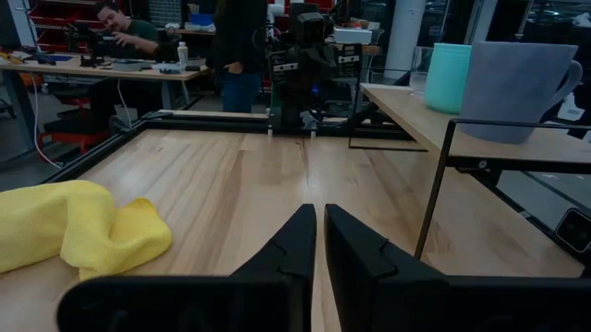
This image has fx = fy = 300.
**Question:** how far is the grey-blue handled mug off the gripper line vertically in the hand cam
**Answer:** A correction of 4.8 centimetres up.

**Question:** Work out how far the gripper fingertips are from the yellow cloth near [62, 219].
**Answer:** It measures 34.8 centimetres.

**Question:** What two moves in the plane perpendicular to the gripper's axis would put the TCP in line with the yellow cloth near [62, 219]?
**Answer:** Move 27.1 centimetres left and 10.9 centimetres down.

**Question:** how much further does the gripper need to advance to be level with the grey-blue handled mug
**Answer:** 20.7 centimetres more.

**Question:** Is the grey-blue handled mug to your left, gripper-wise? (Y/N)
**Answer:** N

